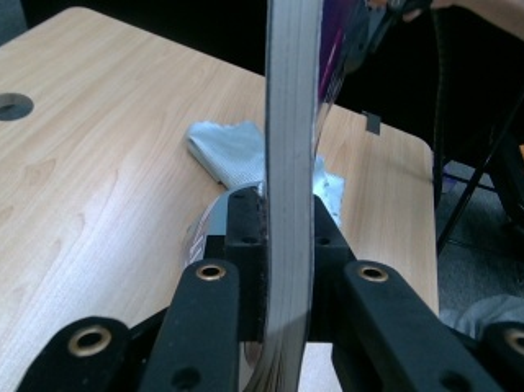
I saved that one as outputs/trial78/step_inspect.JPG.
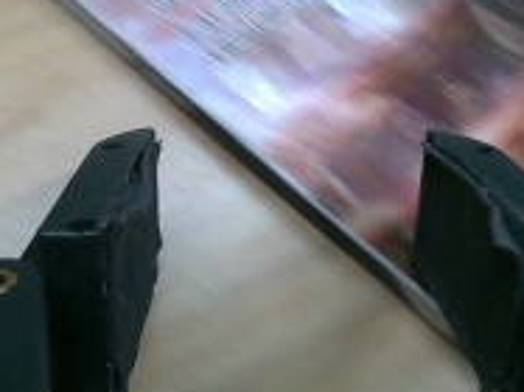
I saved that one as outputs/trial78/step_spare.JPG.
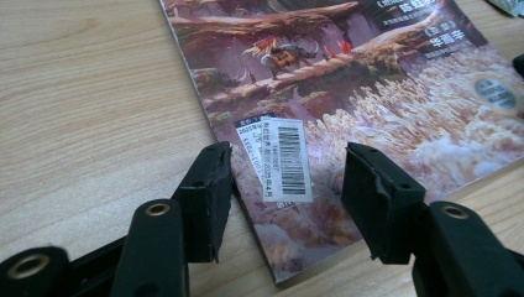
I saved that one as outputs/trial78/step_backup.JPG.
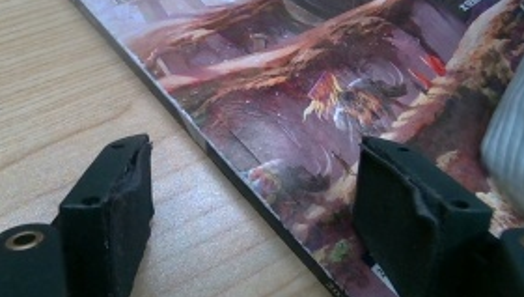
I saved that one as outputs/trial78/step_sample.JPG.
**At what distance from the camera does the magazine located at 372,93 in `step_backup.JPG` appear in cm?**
13.5 centimetres

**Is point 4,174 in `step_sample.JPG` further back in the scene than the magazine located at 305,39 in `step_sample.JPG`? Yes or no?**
No

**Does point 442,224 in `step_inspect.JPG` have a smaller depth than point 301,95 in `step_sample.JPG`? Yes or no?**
No

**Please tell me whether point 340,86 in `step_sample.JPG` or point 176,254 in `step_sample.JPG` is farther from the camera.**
Point 340,86 in `step_sample.JPG`

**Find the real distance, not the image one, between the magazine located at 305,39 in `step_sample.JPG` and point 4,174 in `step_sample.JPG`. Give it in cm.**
10.9 centimetres

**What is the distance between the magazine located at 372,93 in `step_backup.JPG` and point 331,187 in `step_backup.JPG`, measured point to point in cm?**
6.4 centimetres

